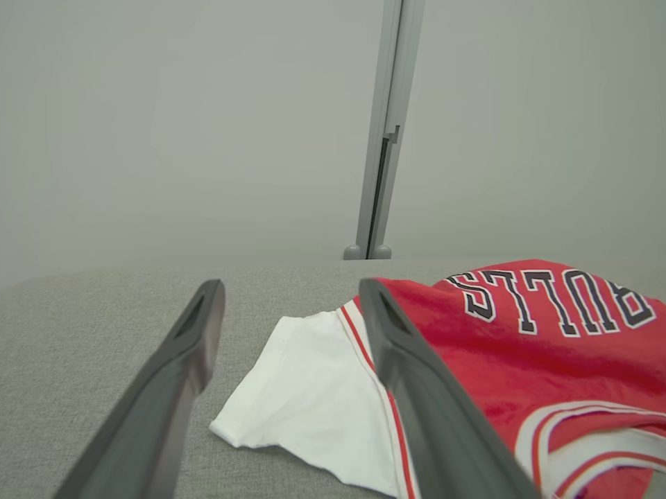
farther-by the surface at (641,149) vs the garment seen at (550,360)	558 millimetres
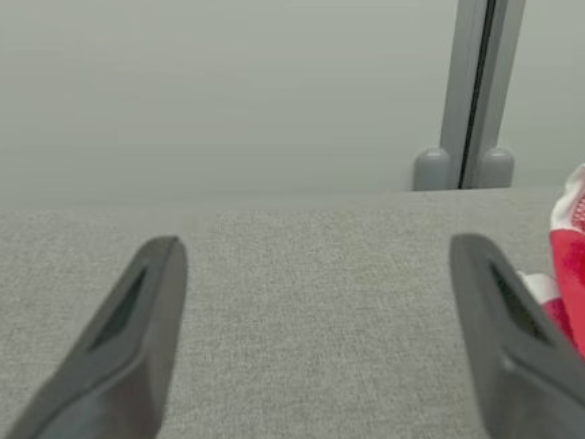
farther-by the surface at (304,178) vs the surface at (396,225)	376 millimetres
